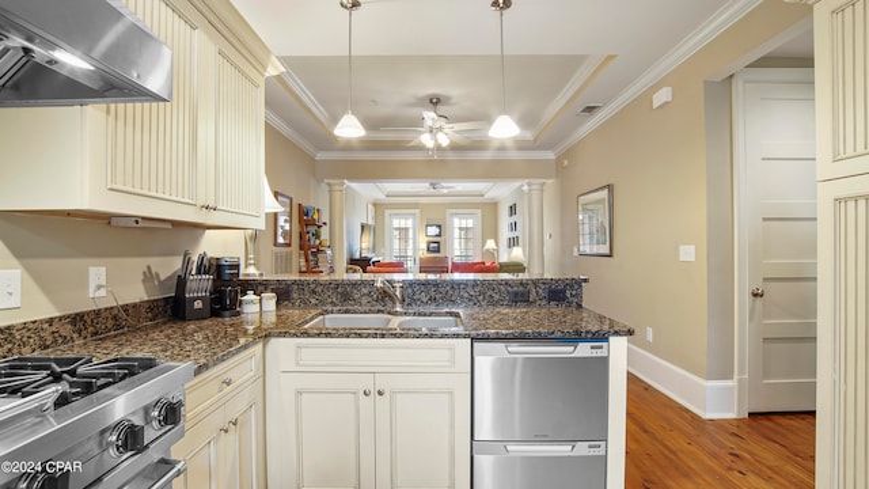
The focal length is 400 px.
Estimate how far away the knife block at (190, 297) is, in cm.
200.0
